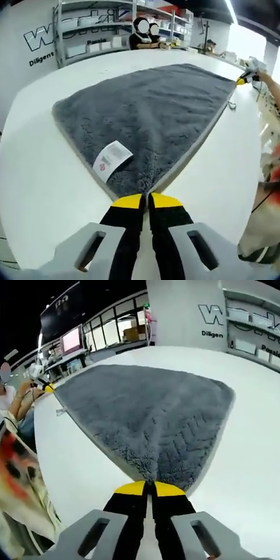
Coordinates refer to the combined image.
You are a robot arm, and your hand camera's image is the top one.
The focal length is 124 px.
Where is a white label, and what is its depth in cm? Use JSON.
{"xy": [111, 159], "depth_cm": 14.7}
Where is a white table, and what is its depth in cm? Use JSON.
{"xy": [44, 186], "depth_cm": 12.0}
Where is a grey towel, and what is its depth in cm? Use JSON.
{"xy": [154, 111], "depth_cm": 22.6}
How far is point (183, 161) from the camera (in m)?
0.155
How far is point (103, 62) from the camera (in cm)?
58.2
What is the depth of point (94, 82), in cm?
35.1
